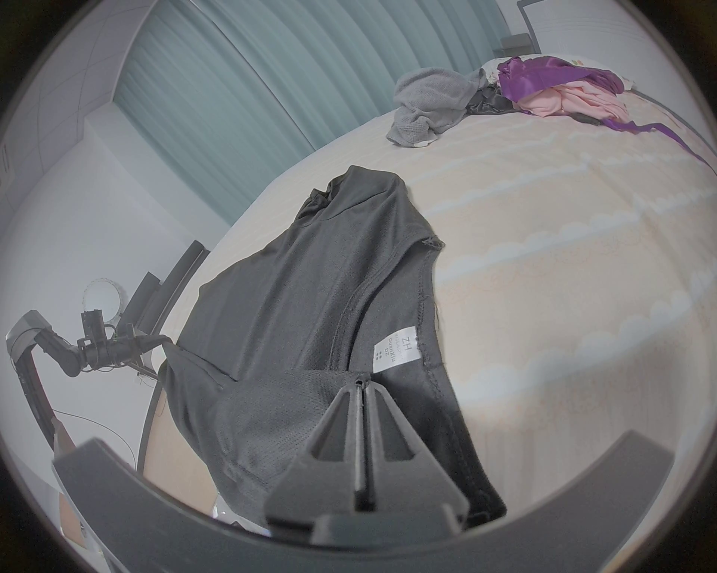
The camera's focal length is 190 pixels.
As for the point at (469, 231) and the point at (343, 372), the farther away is the point at (469, 231).
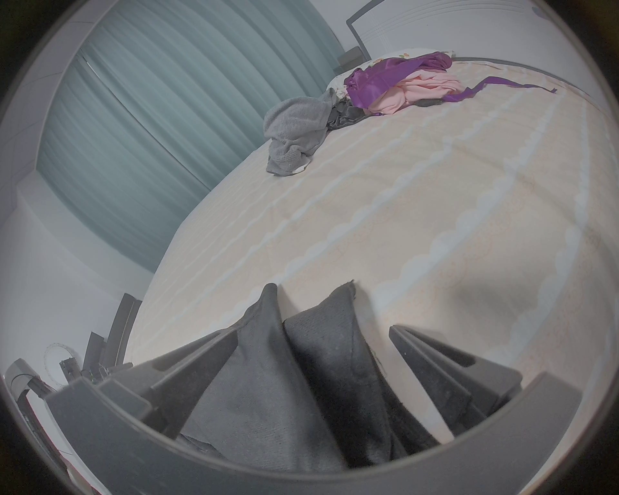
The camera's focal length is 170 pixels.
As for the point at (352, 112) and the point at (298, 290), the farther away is the point at (352, 112).
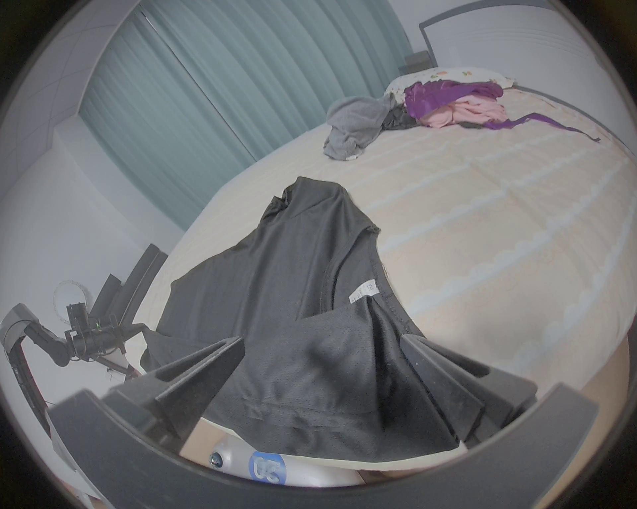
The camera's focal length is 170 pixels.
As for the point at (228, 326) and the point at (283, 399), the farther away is the point at (228, 326).
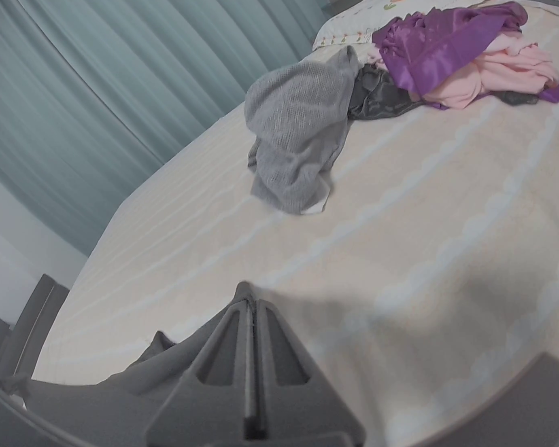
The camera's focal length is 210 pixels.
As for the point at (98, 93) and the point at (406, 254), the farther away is the point at (98, 93).
